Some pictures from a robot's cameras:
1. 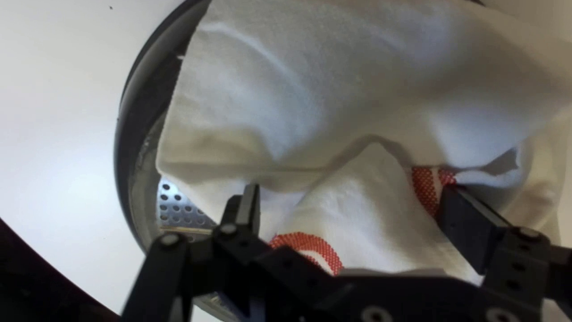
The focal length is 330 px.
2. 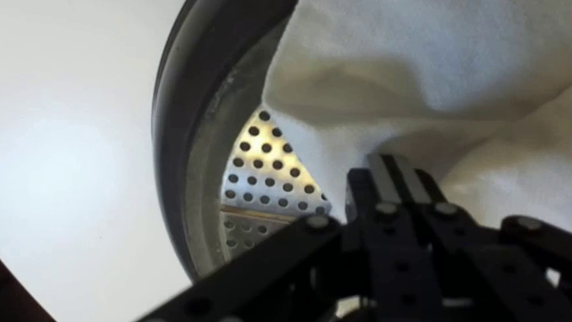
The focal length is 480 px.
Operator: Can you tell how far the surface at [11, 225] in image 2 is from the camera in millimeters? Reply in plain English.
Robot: About 342 millimetres.
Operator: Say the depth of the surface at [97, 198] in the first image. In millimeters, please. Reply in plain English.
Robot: About 300 millimetres from the camera.
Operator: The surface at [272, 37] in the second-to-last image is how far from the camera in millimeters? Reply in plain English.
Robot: 133 millimetres from the camera.
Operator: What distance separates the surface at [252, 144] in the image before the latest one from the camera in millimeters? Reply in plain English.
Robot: Maybe 156 millimetres.
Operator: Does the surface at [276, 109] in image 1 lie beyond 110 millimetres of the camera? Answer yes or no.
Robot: yes
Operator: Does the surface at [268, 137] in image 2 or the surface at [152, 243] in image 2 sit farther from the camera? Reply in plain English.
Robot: I think the surface at [152, 243] in image 2.
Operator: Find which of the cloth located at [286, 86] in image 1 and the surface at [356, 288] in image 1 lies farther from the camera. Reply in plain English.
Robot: The cloth located at [286, 86] in image 1 is further away.
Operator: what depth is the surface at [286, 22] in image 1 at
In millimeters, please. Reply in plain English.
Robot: Maybe 130 millimetres.
